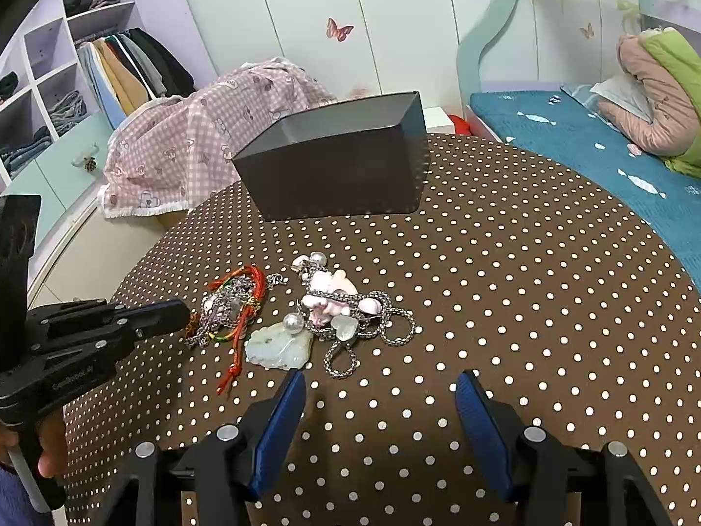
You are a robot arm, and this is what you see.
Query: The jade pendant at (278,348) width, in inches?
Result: approximately 1.0 inches
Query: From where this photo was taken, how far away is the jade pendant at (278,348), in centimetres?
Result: approximately 15.5 centimetres
